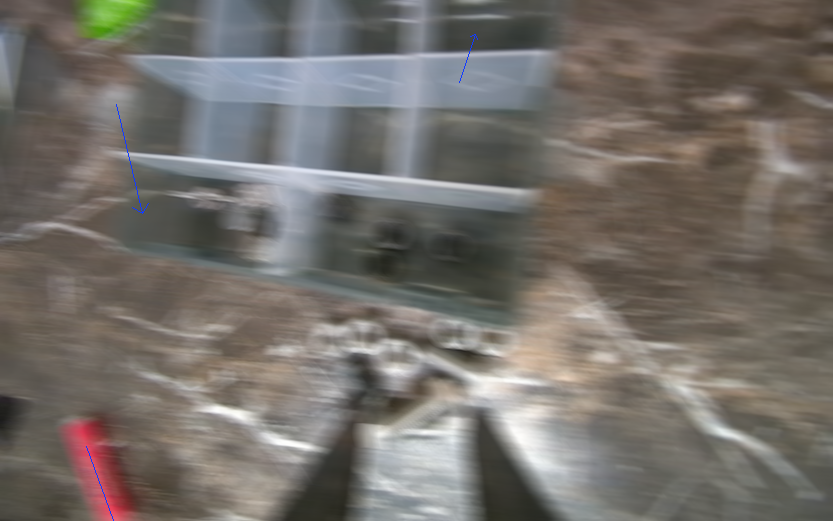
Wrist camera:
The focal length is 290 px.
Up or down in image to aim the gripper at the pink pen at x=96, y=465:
down
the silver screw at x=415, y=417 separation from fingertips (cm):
10.3
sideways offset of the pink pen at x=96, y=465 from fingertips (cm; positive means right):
-30.0
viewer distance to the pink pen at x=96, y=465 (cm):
27.5
